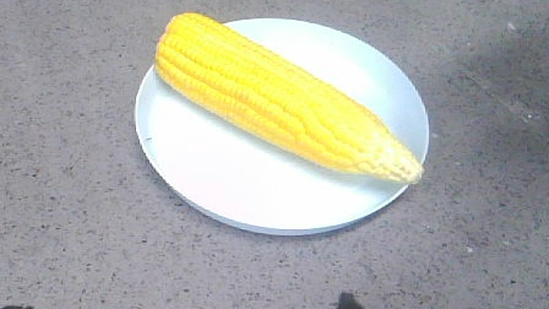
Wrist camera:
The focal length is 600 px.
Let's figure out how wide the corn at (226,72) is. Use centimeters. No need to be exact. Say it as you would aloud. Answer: four centimetres
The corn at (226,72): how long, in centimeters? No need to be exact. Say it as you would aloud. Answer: eighteen centimetres
